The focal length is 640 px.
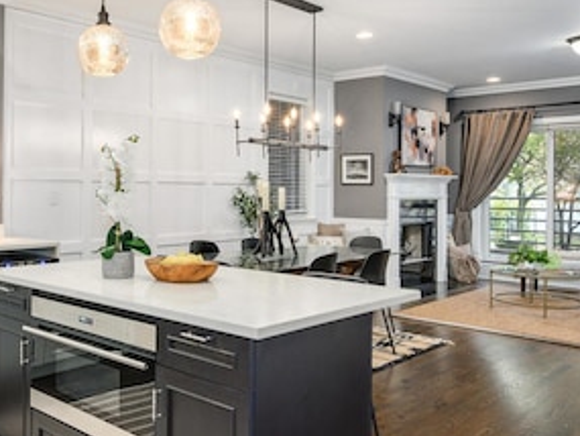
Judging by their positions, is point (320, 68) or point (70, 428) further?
point (320, 68)

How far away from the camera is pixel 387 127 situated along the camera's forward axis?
27.4 feet

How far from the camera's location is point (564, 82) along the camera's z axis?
30.5 ft

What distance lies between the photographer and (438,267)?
921cm

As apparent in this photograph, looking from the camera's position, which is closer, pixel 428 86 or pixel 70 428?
pixel 70 428

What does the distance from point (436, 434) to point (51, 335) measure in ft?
7.24

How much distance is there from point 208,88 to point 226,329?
16.5 feet

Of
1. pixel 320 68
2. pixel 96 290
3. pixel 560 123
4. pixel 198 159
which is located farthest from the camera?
pixel 560 123

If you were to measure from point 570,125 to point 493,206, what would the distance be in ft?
4.87

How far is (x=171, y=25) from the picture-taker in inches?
99.1

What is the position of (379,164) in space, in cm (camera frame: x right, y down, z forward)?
(104, -68, 834)

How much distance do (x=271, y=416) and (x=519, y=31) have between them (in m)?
5.60

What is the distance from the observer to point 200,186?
6490 mm

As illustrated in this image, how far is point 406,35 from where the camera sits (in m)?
6.55

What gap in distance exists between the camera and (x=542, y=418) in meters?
4.04

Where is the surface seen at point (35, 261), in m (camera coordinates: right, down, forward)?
(-1.73, 0.30, 4.07)

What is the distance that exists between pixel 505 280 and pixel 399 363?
5.26 metres

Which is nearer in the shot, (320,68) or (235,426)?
(235,426)

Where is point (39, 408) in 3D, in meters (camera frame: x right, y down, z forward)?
(-1.04, 0.79, 2.51)

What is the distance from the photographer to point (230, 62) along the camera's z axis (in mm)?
6815

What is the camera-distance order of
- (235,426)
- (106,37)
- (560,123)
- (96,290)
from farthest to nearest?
(560,123) → (106,37) → (96,290) → (235,426)

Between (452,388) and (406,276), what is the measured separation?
4.64m

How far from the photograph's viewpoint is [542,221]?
9.85 meters
